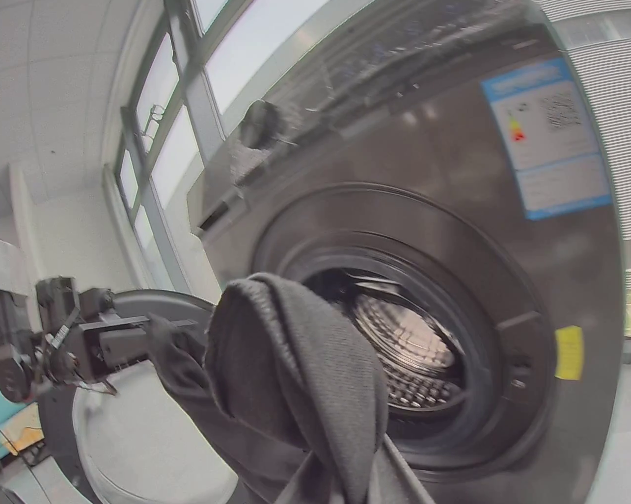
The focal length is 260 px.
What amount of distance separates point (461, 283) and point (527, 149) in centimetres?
12.6

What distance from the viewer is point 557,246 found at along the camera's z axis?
14.1 centimetres

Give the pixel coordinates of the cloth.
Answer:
(298,357)

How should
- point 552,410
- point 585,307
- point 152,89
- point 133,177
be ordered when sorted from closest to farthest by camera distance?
point 585,307
point 552,410
point 152,89
point 133,177

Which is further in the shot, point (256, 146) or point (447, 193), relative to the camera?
point (256, 146)

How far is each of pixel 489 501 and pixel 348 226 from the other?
0.453 metres

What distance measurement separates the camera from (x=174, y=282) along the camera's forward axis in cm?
242.1

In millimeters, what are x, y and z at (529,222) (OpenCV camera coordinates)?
(158, -28, 153)

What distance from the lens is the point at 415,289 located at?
236 mm

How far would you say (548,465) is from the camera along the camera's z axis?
5.97 inches

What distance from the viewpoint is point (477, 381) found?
209mm

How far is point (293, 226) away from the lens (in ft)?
1.061

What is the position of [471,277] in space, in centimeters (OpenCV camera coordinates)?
(13.8, 2.0, 20.0)

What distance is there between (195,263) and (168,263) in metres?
0.494

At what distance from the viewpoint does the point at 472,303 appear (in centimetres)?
20.5

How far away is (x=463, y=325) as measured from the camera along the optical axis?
21.1 centimetres
